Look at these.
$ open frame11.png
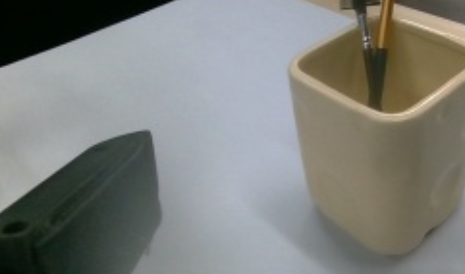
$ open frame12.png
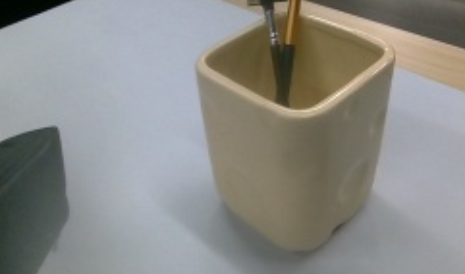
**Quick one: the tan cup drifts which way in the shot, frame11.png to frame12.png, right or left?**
left

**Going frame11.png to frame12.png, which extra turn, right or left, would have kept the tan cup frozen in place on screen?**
left

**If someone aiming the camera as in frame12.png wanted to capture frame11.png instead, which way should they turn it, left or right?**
left

